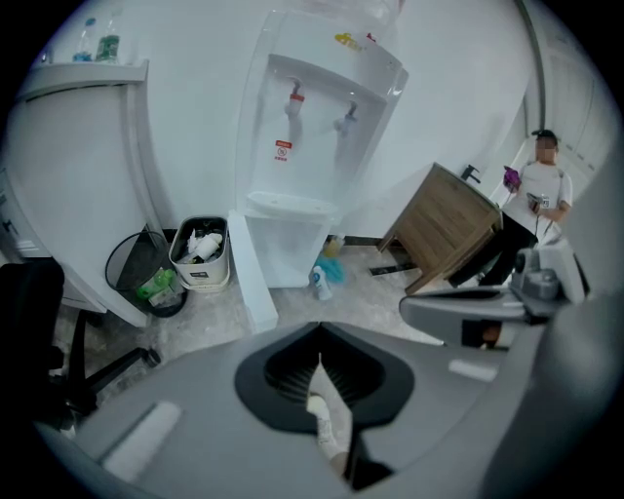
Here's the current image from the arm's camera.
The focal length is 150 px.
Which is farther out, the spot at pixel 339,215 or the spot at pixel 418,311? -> Farther: the spot at pixel 339,215
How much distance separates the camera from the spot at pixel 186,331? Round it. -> 40 cm from the camera.
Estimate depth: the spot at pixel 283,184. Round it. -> It's about 34 cm away.
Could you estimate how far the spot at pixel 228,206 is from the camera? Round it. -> Depth: 57 cm.
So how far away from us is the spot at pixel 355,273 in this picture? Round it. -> I'd say 87 cm.
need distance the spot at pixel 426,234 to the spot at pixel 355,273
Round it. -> It comes to 50 cm.
